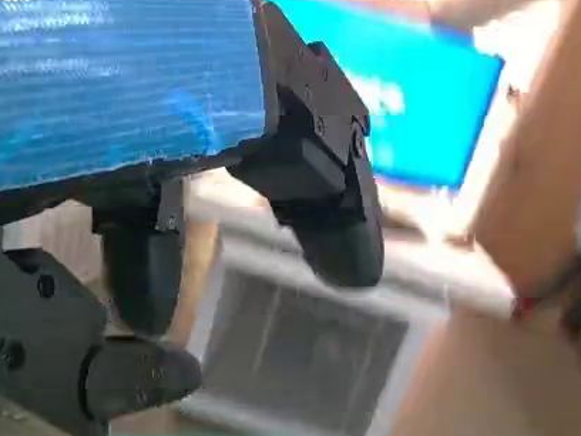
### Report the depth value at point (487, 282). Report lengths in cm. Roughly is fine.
About 119 centimeters.

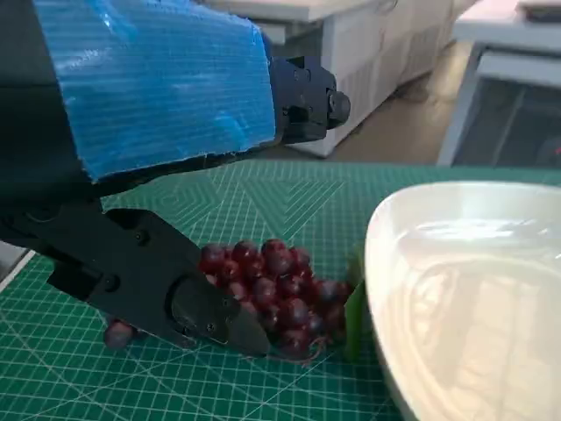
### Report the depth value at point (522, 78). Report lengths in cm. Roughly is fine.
About 95 centimeters.

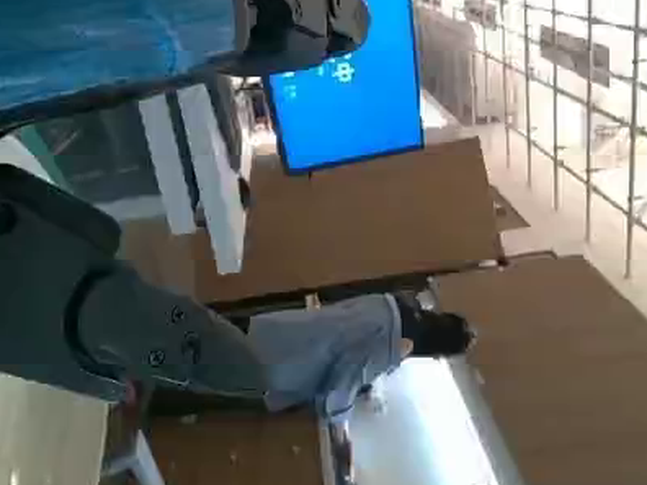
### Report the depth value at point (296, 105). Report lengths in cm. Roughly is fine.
About 145 centimeters.

